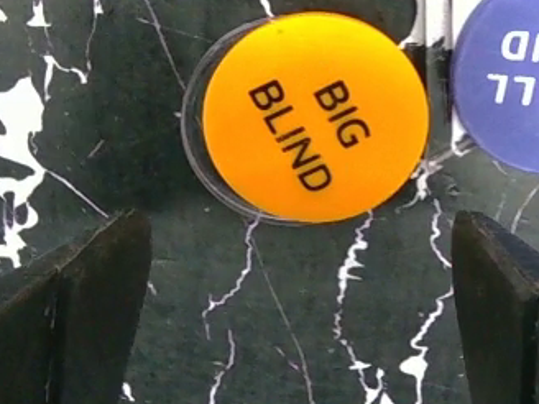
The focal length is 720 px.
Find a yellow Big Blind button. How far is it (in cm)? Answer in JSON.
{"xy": [314, 107], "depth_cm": 15.3}
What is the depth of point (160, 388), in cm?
19.8
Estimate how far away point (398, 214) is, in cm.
17.6
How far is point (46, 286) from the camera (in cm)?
9.9
